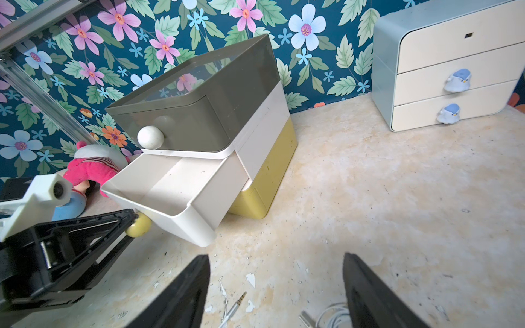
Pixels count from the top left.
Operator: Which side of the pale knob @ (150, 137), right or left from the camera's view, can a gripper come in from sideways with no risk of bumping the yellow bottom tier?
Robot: left
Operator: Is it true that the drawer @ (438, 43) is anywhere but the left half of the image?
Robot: yes
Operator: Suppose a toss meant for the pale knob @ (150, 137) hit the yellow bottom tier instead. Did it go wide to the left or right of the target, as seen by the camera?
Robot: right
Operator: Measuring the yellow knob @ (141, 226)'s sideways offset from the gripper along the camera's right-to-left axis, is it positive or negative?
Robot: positive
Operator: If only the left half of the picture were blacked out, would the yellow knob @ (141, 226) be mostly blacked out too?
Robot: yes
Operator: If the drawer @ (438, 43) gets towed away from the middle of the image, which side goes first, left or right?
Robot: right
